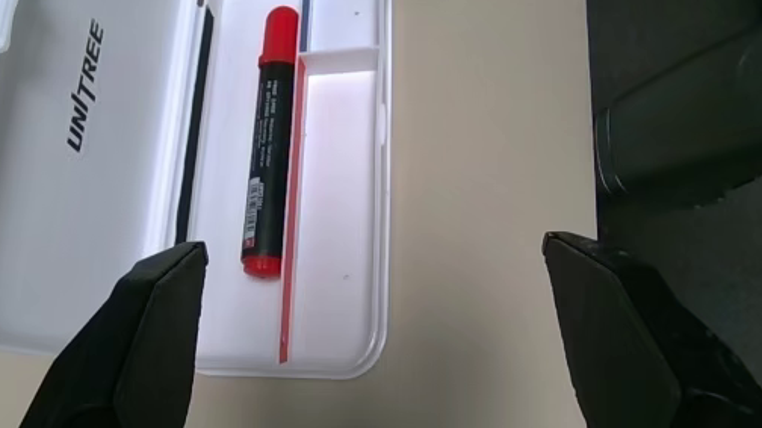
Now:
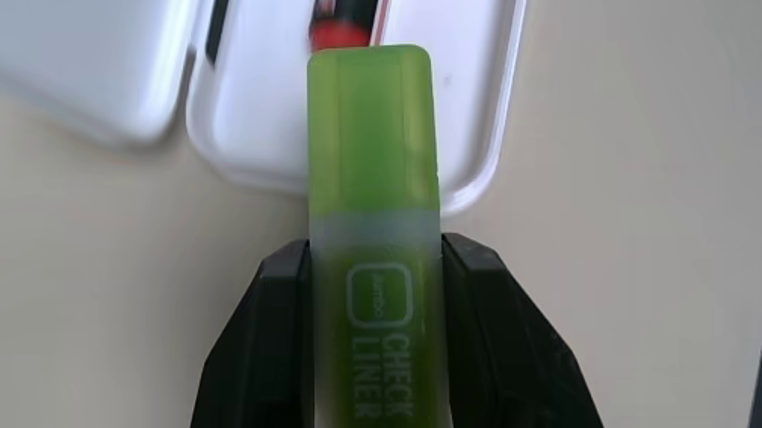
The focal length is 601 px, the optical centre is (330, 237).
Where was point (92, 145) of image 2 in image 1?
hidden
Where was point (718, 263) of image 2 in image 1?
[556, 378]
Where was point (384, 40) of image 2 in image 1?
[293, 259]
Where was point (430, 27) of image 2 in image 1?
[323, 245]
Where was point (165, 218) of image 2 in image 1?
hidden
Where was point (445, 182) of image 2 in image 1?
[351, 353]
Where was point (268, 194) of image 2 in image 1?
[229, 384]
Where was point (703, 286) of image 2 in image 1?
[549, 397]
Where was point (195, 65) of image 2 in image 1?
hidden
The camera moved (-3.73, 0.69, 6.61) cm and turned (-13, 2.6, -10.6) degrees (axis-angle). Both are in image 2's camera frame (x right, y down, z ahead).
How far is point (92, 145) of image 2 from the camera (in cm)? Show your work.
In image 1: hidden, so can't triangulate
Depth ≈ 17.9 cm
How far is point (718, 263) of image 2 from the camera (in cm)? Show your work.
In image 1: (556, 378)
Lens distortion: small
Without the rotation = (556, 378) rotated by (13, -2.6, 10.6) degrees = (503, 273)
Shift in x = 503 − 718 = -215 px
Pixels from centre = 503 − 330 = 173 px
Depth = (focal length × move right − pixels from centre × move ahead) / shift = (601 × (-3.73) − 173 × 6.61) / (-215) = (-2241.73 − 1143.53) / (-215) = -3385.26 / (-215) = 15.7 cm
